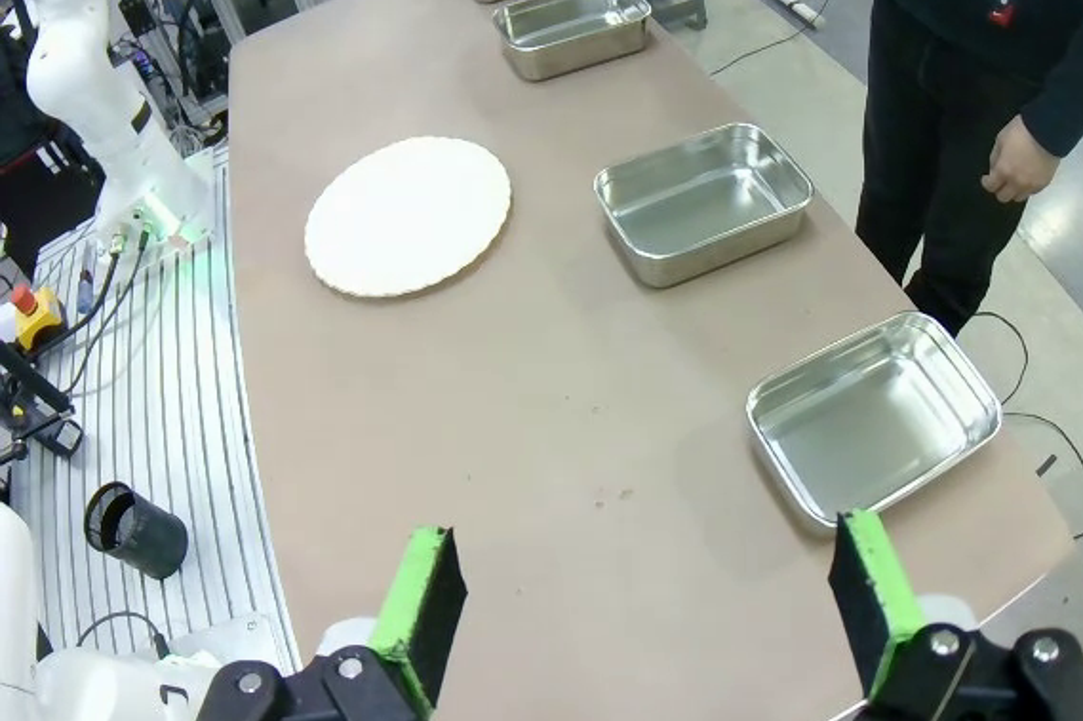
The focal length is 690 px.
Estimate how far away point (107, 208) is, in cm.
82.3
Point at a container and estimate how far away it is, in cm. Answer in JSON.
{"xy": [691, 208], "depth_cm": 66.2}
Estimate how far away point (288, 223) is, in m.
0.705
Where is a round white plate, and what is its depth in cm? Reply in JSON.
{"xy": [412, 214], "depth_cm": 68.5}
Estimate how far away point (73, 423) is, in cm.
73.2
